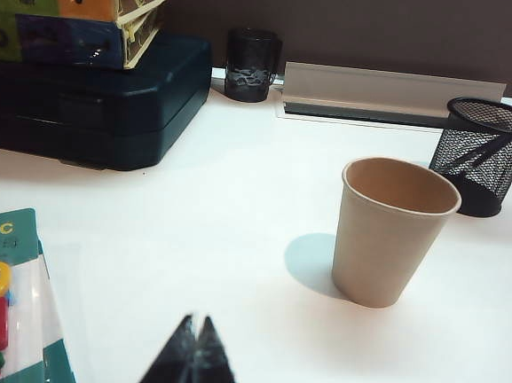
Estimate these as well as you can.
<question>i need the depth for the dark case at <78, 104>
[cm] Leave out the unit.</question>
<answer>39.2</answer>
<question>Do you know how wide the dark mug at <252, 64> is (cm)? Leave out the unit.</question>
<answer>8.5</answer>
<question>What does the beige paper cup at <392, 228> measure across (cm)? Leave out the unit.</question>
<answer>6.5</answer>
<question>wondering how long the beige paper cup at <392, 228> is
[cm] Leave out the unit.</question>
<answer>11.1</answer>
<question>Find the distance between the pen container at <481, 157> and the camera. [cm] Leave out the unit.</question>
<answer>39.1</answer>
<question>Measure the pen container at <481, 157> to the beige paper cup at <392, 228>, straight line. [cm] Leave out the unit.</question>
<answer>20.2</answer>
